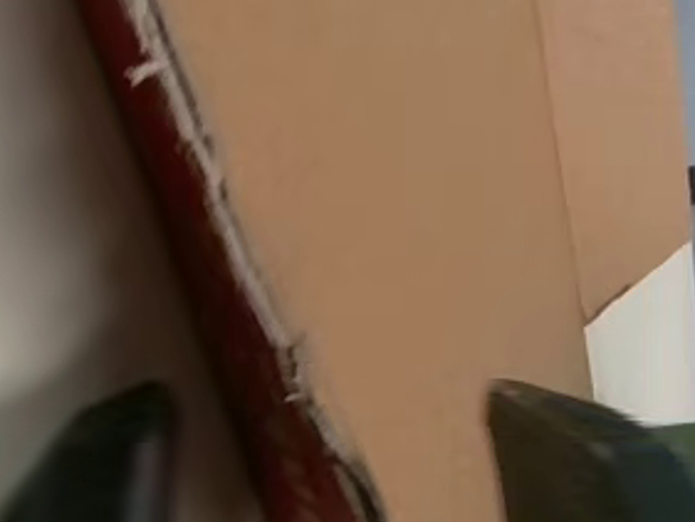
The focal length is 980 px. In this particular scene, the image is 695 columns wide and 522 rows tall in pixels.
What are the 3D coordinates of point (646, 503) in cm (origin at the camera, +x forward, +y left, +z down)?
(7.1, -2.1, 1.7)

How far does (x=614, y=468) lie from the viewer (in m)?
0.075

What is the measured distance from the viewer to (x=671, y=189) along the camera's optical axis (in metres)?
0.343

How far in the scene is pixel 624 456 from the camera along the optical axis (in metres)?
0.077

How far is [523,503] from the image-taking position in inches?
3.58

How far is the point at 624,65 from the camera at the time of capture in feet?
1.057

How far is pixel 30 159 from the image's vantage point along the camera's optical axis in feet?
0.313

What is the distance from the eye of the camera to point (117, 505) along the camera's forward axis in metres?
0.069

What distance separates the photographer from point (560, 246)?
31.4cm

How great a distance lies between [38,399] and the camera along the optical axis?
0.308 ft
